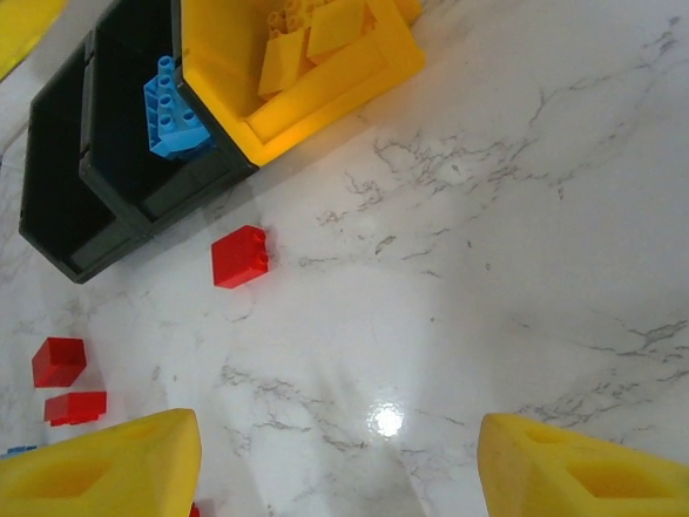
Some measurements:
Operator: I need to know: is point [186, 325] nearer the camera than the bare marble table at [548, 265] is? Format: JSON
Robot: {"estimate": false}
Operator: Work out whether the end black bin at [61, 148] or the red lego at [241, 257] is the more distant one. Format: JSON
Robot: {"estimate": "end black bin"}
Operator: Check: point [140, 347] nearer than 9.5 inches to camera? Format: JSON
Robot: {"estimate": false}
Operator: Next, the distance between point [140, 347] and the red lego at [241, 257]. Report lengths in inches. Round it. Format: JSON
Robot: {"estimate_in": 6}
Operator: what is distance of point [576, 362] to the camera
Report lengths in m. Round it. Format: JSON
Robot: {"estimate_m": 0.19}
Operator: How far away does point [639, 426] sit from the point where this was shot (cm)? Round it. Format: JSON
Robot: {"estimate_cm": 17}
